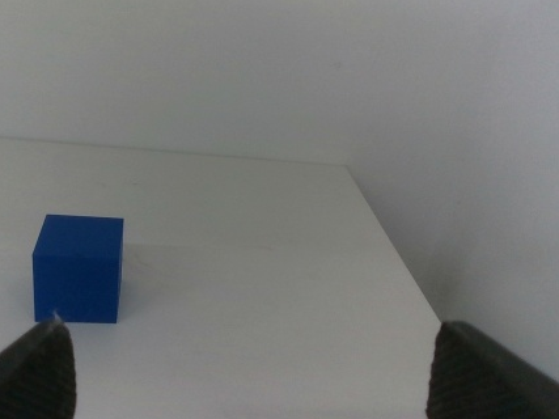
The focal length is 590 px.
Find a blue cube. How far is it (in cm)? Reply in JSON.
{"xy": [79, 270], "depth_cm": 36.5}
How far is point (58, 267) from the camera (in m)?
0.363
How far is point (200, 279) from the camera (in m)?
0.443
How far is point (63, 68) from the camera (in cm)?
60.9
